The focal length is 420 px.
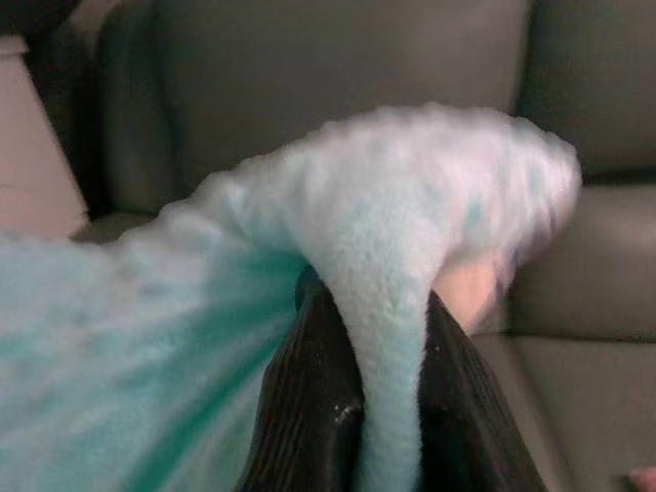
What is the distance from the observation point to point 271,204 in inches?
4.14

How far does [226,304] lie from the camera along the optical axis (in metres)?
0.11

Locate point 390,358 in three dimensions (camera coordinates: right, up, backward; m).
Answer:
(0.008, -0.017, -0.061)

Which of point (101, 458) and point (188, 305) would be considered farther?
point (188, 305)

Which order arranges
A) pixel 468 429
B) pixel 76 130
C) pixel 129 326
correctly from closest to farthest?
pixel 468 429
pixel 129 326
pixel 76 130

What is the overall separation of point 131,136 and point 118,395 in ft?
2.55

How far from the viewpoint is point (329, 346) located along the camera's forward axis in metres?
0.06

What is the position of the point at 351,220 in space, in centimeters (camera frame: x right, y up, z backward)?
(0.3, 0.4, -7.1)

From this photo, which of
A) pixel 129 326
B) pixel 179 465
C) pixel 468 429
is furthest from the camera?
pixel 129 326

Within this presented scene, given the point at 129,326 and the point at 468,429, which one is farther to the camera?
the point at 129,326

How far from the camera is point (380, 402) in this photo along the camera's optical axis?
0.06m

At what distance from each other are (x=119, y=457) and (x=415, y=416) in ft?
0.22

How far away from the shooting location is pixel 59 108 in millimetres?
748

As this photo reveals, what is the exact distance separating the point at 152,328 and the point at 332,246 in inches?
2.51

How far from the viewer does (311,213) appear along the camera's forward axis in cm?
8.3

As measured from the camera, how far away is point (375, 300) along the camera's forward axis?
6.4 cm

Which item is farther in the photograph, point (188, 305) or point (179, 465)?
point (188, 305)

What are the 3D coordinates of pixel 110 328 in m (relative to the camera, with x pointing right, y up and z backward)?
(-0.058, -0.021, -0.107)

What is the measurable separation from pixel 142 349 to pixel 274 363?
5.6 cm

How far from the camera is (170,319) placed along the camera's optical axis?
10.9 centimetres

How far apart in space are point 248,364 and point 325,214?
4.6 cm

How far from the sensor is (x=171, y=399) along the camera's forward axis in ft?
0.32
